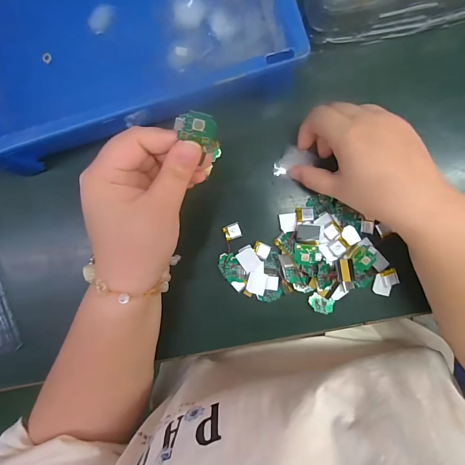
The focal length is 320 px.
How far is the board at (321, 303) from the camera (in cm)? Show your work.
Edge pixels: (308, 298), (333, 309)
True size ≈ 2.8 cm
Size in pixels = √((333 - 308)² + (309 - 298)²) = 27 px
Depth = focal length · true size / size in pixels = 320 · 2.8 / 27 = 33.2 cm
